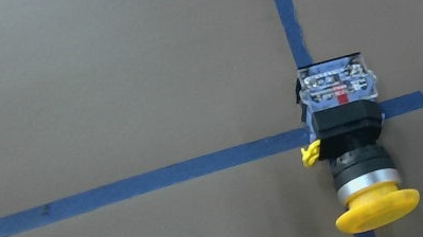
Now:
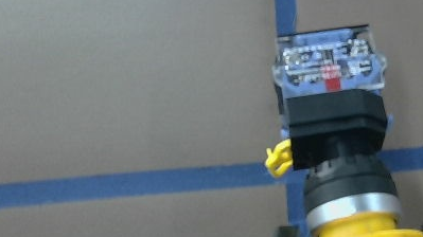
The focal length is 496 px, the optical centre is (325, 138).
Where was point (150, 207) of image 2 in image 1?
[221, 180]
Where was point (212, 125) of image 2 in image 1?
[252, 107]
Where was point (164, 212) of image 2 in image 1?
[234, 181]
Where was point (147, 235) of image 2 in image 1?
[226, 201]
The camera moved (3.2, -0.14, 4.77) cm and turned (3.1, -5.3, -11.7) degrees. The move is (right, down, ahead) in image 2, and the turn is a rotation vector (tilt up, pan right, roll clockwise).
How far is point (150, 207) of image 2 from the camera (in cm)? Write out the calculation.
Same point in image 1: (221, 180)
Lens distortion: small
Without the rotation = (221, 180) rotated by (-3.1, 5.3, 11.7) degrees = (258, 189)
Shift in x = 258 - 150 = 108 px
Pixels from centre = 258 - 325 = -67 px
Depth = (focal length * move right - pixels from centre * move ahead) / shift = (496 * 3.2 - (-67) * 4.77) / 108 = (1587.2 - (-319.59)) / 108 = 1906.79 / 108 = 17.7 cm
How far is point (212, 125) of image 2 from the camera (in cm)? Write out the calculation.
Same point in image 1: (252, 107)
Lens distortion: small
Without the rotation = (252, 107) rotated by (-3.1, 5.3, 11.7) degrees = (303, 125)
Shift in x = 303 - 212 = 91 px
Pixels from centre = 303 - 325 = -22 px
Depth = (focal length * move right - pixels from centre * move ahead) / shift = (496 * 3.2 - (-22) * 4.77) / 91 = (1587.2 - (-104.94)) / 91 = 1692.14 / 91 = 18.6 cm
